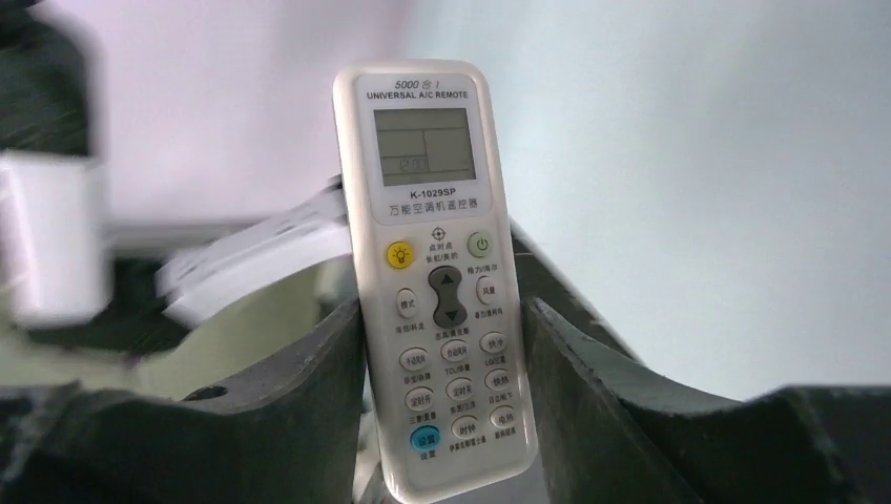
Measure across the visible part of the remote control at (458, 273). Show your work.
Physical size ≈ 4.8 cm
Edges: (358, 288), (514, 266)
Apparent size = √((514 - 358)² + (288 - 266)²) = 158 px
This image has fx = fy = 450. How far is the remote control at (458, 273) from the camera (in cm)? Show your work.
Distance from the camera = focal length × physical size / apparent size = 450 × 4.8 / 158 = 13.7 cm
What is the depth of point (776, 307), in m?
0.298
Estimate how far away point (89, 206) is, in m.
0.324
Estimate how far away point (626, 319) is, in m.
0.391
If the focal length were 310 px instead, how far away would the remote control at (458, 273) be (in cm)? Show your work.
Distance from the camera = focal length × physical size / apparent size = 310 × 4.8 / 158 = 9.4 cm
